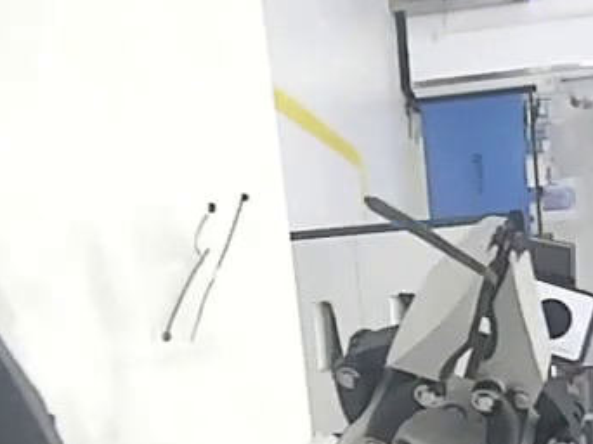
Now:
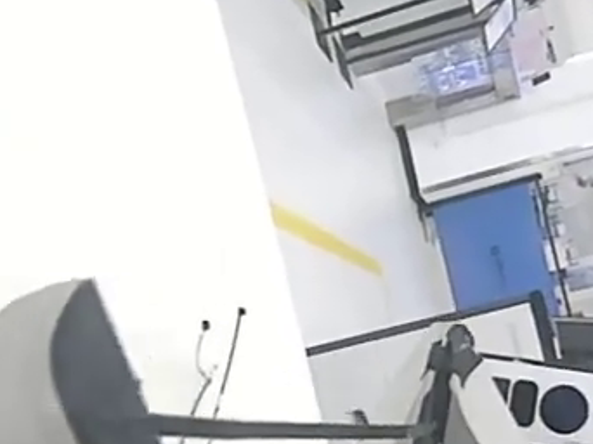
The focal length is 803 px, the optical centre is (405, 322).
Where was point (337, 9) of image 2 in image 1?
out of view
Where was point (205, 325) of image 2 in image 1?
[211, 207]
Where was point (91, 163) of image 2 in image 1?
[103, 28]
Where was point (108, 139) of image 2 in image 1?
[122, 3]
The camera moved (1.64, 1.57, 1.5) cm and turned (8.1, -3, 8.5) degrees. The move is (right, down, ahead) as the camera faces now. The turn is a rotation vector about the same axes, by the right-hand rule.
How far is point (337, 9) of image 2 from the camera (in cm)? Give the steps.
Same point in image 1: out of view, so can't triangulate
Depth by eye ≈ 355.9 cm
